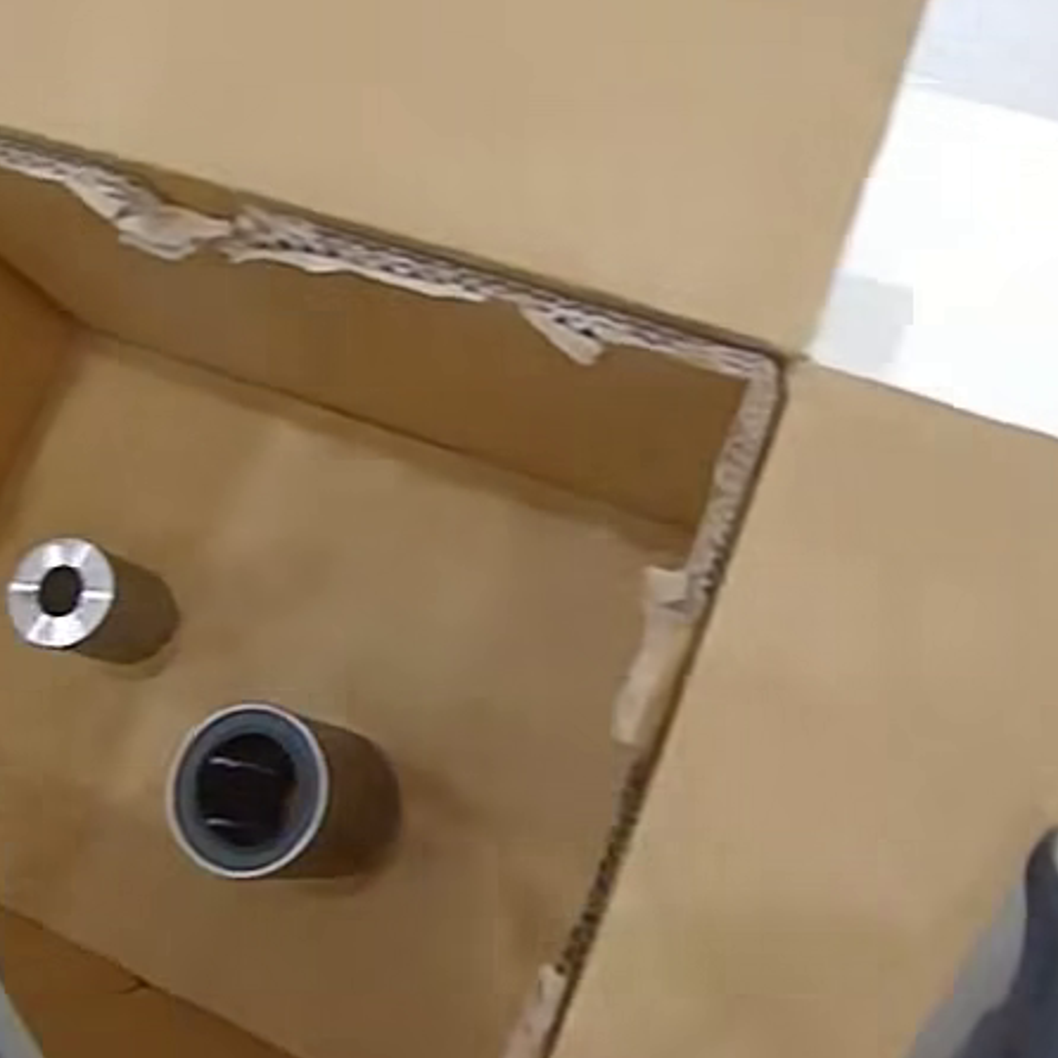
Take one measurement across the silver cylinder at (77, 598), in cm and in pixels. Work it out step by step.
Physical span ≈ 5.9 cm
Opposite edges: (8, 583), (177, 620)
Apparent span = sqrt((177 - 8)^2 + (620 - 583)^2) = 173 px
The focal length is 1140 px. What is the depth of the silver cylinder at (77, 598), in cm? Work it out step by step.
Distance from the camera = focal length * physical span / apparent span = 1140 * 5.9 / 173 = 38.9 cm
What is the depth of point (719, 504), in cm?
25.0
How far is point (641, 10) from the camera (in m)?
0.274
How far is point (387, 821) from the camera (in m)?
0.388
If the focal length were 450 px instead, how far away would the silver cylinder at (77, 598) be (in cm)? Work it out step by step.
Distance from the camera = focal length * physical span / apparent span = 450 * 5.9 / 173 = 15.3 cm
